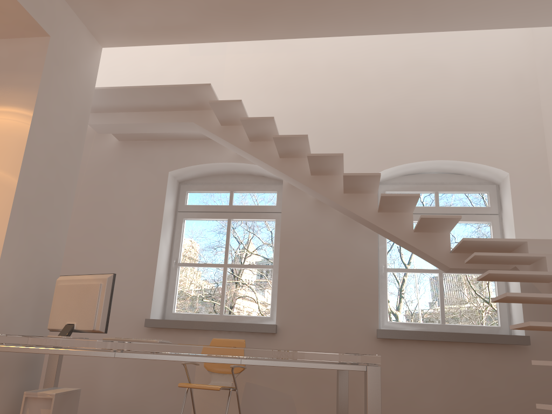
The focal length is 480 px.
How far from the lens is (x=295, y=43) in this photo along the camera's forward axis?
565 centimetres

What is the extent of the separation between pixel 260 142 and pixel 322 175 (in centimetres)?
69

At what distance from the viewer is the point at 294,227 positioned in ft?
16.3

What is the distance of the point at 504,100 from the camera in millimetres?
5054

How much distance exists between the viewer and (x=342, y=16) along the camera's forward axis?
392 cm

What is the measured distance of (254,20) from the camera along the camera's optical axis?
13.2ft

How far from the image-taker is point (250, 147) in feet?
15.0

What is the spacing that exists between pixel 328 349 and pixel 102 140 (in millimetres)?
3485

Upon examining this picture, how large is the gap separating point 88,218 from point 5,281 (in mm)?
2147

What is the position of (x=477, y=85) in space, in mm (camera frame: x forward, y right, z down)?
(5150, 2175, -1310)

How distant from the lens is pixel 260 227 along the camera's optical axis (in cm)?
723

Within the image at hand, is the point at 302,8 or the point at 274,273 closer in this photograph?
the point at 302,8

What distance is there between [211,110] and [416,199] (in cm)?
220

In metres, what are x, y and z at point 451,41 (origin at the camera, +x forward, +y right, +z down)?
(5.36, 1.97, -1.86)

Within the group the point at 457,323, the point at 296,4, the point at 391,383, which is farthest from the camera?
the point at 457,323

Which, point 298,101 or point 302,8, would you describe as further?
point 298,101

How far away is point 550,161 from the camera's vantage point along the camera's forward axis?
4745 millimetres

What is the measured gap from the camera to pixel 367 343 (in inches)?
178

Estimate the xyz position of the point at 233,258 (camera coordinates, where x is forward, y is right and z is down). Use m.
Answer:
(7.14, -0.64, 0.77)

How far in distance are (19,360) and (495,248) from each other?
365 centimetres

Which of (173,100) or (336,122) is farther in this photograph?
(336,122)

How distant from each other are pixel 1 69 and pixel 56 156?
0.77 m

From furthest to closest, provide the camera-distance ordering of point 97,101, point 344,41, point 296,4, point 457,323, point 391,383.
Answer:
point 457,323 → point 344,41 → point 97,101 → point 391,383 → point 296,4
